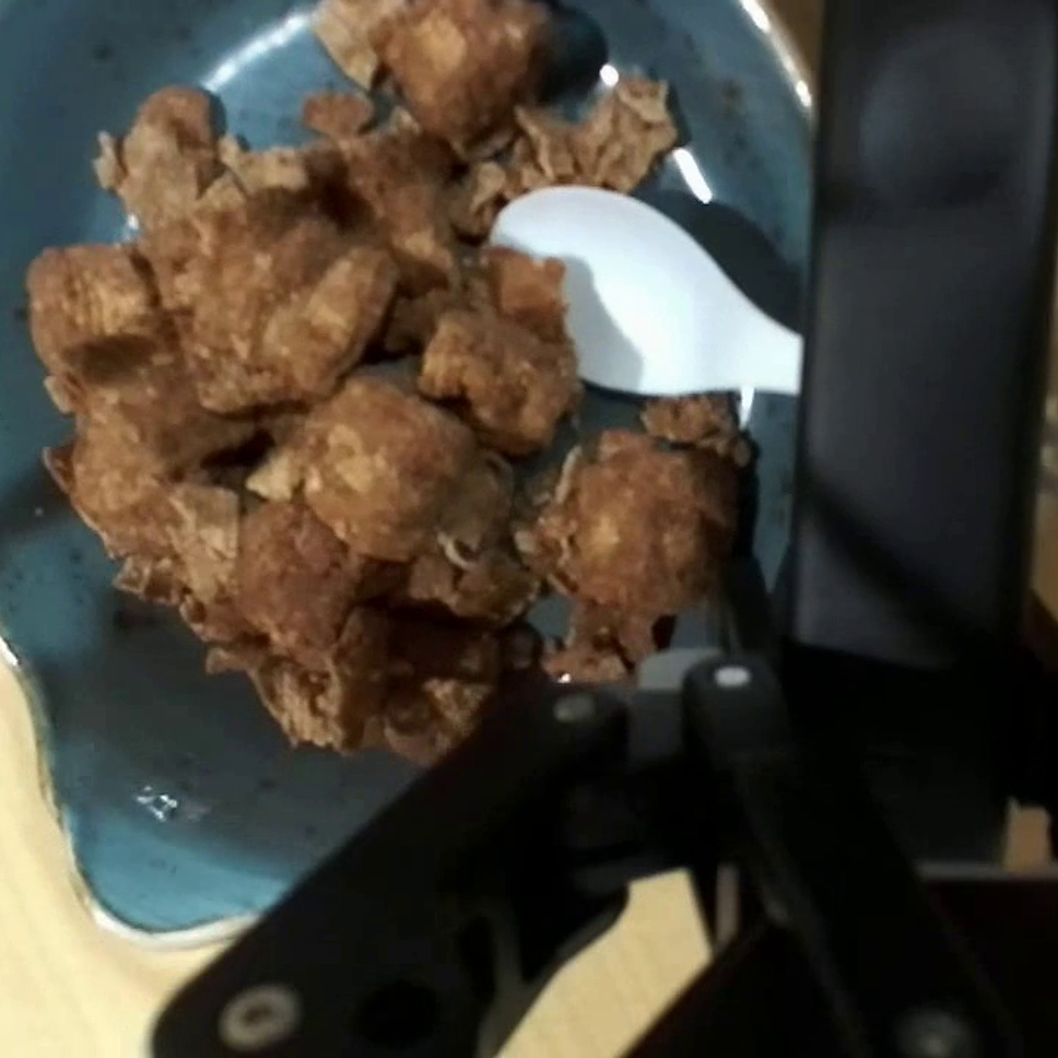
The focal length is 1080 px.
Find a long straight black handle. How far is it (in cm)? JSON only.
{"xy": [947, 71], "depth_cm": 12.6}
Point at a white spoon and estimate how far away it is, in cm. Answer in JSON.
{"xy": [673, 335], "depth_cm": 18.1}
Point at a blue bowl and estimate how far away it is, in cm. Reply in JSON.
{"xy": [203, 810], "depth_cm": 21.7}
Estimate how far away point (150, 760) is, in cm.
22.0
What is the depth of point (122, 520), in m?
0.194
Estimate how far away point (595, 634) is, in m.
0.191
